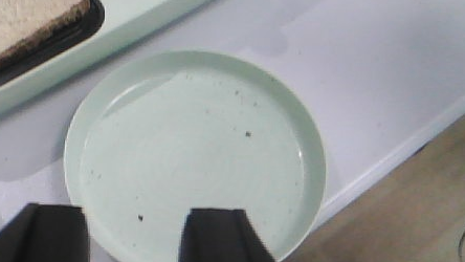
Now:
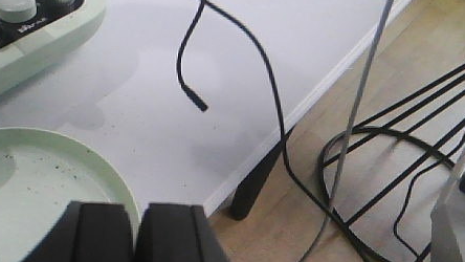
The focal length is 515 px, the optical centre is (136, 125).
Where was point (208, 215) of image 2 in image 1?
[403, 159]
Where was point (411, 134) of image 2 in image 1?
out of view
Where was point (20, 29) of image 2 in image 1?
out of view
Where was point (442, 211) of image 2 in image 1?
out of view
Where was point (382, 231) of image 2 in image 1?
out of view
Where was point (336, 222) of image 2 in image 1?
out of view
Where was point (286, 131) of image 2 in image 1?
out of view
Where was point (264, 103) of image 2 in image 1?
out of view
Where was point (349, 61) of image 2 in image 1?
out of view
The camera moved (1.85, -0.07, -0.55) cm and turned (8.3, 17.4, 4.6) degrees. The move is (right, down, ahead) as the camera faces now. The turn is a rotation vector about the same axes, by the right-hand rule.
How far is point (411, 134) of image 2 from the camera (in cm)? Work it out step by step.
In image 1: out of view, so can't triangulate
Depth ~ 182.6 cm
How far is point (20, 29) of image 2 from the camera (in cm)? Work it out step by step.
In image 1: out of view, so can't triangulate
Depth ~ 43.5 cm
